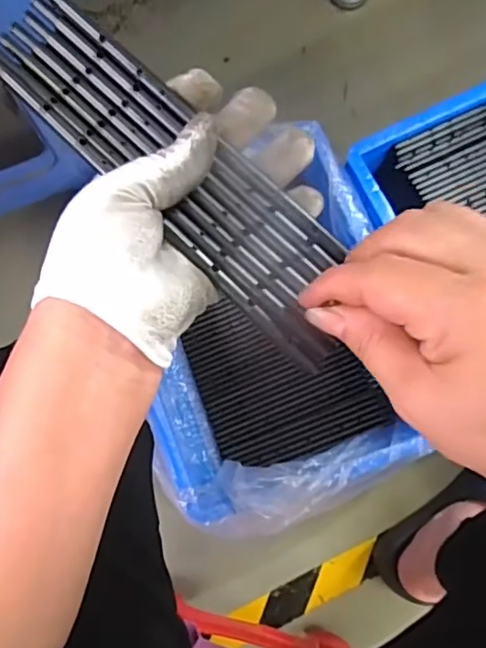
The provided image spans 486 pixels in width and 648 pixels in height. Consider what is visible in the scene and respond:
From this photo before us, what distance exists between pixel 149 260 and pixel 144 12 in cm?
77.8

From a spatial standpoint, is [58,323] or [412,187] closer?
[58,323]

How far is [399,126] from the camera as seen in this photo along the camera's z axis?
782 millimetres

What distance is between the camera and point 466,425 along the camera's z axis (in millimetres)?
239

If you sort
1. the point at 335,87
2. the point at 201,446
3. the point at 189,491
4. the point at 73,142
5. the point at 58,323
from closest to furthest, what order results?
the point at 58,323 < the point at 73,142 < the point at 189,491 < the point at 201,446 < the point at 335,87

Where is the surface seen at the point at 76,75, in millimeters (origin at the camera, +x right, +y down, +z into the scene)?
(-83, -121, 287)

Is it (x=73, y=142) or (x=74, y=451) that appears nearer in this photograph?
(x=74, y=451)

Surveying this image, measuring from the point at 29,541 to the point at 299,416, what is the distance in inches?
21.31

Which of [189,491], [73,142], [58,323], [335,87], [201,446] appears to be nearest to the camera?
[58,323]

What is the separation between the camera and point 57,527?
251 millimetres

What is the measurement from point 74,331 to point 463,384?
15.1cm

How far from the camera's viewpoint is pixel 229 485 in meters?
0.679

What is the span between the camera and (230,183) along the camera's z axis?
29.4 cm

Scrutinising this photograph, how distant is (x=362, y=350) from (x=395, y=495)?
56.2 cm

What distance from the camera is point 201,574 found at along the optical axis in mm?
729

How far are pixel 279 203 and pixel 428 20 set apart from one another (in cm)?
77.2

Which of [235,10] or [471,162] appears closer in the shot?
[471,162]

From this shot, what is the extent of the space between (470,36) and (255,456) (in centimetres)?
66.7

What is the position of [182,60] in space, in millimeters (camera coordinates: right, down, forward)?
(-95, -382, 883)

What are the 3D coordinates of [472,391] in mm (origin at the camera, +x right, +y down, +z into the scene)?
(81, 26, 234)

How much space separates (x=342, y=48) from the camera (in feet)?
3.006

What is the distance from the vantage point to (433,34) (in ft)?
3.057

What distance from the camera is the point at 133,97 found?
0.288m
